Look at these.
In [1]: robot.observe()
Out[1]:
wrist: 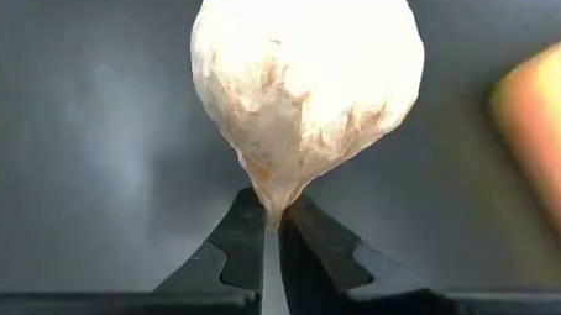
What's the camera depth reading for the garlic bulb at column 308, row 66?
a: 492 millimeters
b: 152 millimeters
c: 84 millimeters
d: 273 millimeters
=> c
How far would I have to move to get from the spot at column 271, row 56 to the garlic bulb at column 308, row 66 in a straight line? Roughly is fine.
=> 8 millimeters
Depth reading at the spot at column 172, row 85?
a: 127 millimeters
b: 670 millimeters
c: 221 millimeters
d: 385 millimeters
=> c
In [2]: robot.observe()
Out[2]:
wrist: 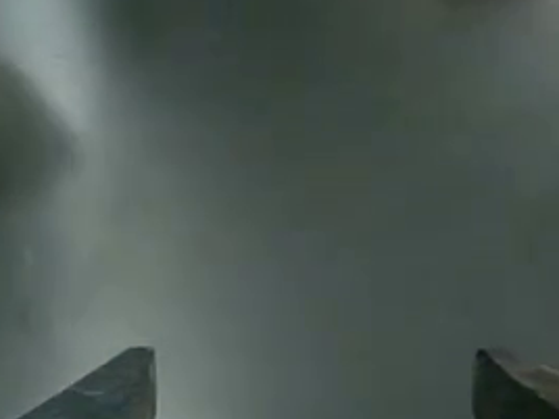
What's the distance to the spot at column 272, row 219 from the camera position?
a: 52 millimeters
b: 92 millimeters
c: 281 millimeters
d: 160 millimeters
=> c
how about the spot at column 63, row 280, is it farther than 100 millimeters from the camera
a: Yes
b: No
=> a
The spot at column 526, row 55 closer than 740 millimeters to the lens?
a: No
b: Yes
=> b
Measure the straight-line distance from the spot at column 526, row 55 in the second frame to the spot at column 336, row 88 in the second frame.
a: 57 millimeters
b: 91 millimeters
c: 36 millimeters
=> b
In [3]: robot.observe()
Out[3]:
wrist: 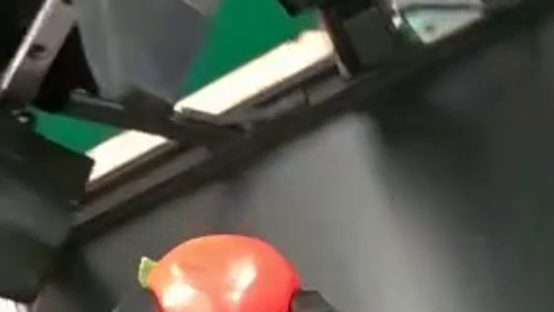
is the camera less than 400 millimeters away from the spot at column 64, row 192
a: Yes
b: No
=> a
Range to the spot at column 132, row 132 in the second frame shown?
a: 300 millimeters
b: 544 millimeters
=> a
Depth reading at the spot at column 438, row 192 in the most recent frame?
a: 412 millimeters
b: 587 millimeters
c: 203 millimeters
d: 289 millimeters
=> a
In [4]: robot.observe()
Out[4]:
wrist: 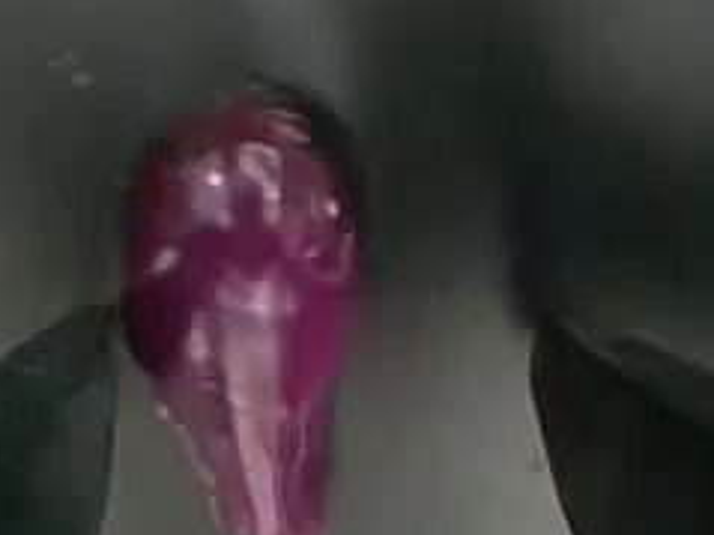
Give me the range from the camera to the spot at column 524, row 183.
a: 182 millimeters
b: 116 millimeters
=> b
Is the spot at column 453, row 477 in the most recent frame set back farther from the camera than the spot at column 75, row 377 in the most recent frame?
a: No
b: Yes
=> b
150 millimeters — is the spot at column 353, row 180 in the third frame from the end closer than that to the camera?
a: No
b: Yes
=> a
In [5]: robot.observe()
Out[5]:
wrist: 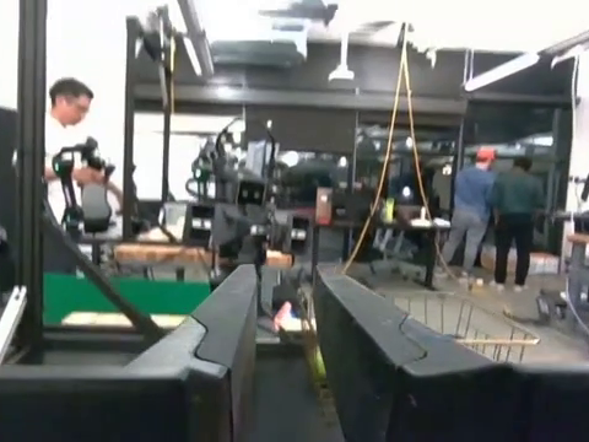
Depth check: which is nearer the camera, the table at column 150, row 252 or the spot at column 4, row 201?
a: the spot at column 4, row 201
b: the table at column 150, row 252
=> b
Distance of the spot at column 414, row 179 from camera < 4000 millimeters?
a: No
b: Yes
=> a
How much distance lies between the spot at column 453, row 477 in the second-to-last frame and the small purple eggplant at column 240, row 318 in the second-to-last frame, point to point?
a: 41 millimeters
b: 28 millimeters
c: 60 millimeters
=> a
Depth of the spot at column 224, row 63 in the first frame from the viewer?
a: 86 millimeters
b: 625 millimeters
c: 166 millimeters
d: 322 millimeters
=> a
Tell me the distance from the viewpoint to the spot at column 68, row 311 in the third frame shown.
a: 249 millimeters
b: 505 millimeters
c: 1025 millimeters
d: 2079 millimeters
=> b
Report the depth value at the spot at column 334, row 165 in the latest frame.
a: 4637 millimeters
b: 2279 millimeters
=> a
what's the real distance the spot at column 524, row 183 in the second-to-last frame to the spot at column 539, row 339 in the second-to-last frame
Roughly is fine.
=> 18 millimeters
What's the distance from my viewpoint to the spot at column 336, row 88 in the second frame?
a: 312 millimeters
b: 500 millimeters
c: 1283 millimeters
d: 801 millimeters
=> a
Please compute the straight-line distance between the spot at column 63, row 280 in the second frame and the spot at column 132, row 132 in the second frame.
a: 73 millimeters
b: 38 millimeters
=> a
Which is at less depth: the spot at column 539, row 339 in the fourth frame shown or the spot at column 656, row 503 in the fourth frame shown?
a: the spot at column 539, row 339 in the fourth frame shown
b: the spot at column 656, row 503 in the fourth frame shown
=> b
